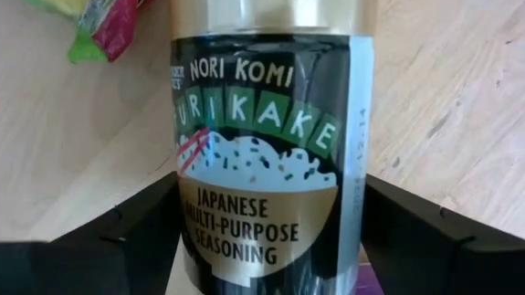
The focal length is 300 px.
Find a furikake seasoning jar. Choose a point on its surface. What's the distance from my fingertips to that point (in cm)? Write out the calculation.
Where the fingertips would meet: pixel (265, 182), depth ≈ 10.9 cm
Furikake seasoning jar: pixel (265, 140), depth ≈ 6.7 cm
Ahead = object depth - fingertip depth = 6.7 - 10.9 = -4.2 cm
Right of the fingertips ≈ -0.4 cm
Down from the fingertips ≈ -1.7 cm
Total distance = √(ahead² + right² + down²) = √((-4.2)² + (-0.4)² + (-1.7)²) = 4.5 cm
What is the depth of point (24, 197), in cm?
11.2
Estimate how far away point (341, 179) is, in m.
0.07
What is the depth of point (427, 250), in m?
0.07
